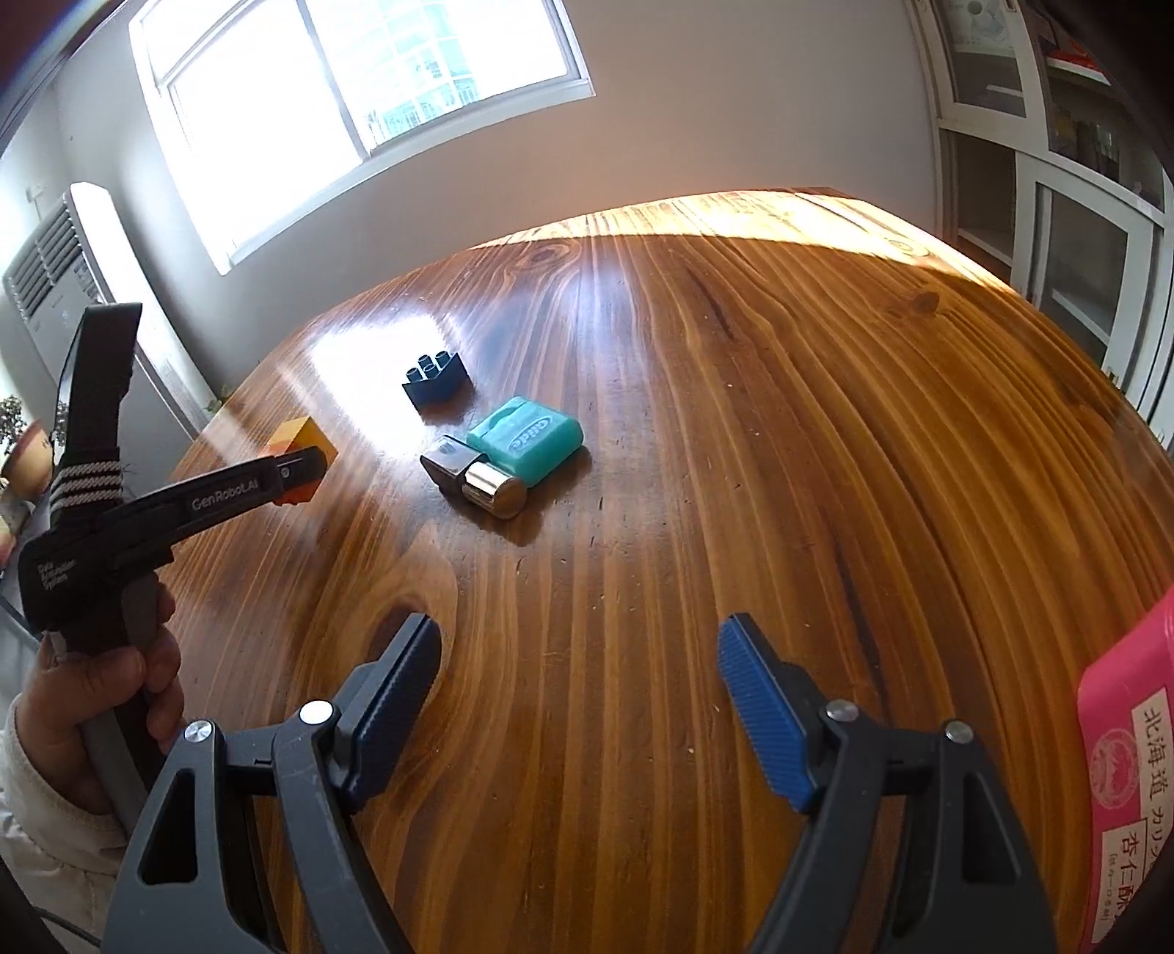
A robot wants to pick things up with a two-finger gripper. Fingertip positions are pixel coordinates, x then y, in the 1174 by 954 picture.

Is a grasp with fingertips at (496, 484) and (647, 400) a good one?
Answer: No

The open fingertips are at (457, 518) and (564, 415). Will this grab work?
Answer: Yes

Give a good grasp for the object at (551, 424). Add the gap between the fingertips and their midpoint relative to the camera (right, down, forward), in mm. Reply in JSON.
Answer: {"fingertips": [[422, 493], [597, 431]], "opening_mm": 90, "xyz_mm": [-34, -18, 210]}

